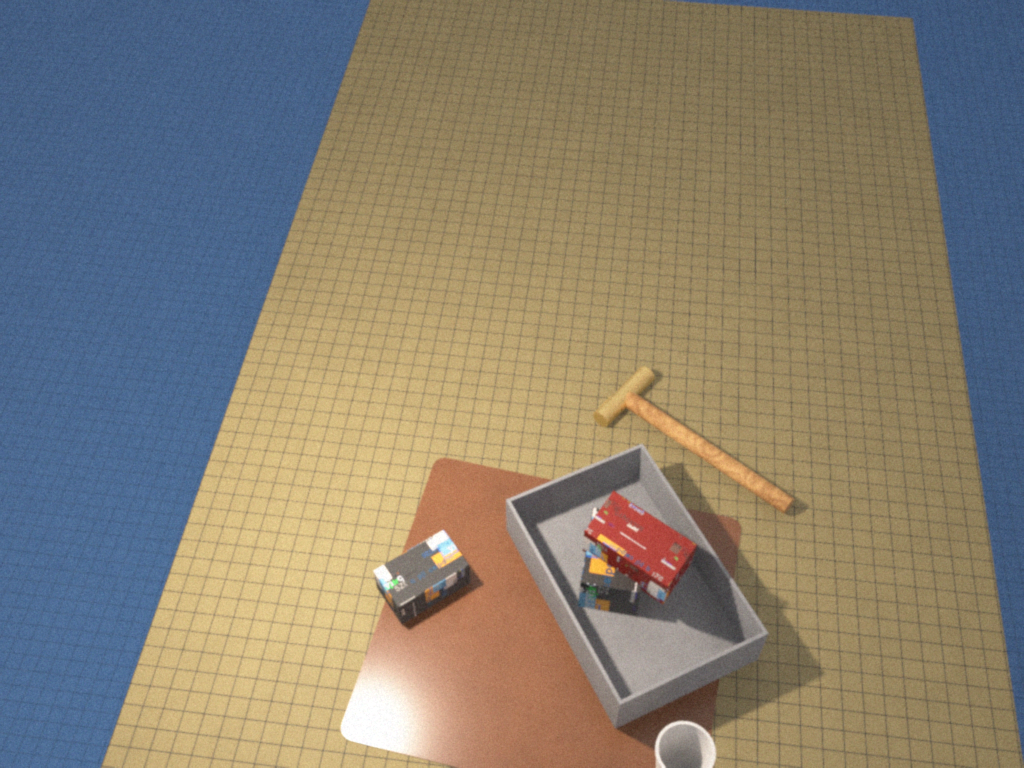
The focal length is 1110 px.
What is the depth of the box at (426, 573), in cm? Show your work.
Physical size ~ 10.9 cm
Opposite edges: (385, 599), (460, 553)
Apparent size = sqrt((460 - 385)**2 + (599 - 553)**2) = 88 px
Depth = focal length * physical size / apparent size = 1110 * 10.9 / 88 = 137.5 cm
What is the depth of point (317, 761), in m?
1.300
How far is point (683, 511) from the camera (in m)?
1.414
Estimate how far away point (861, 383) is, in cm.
163.2
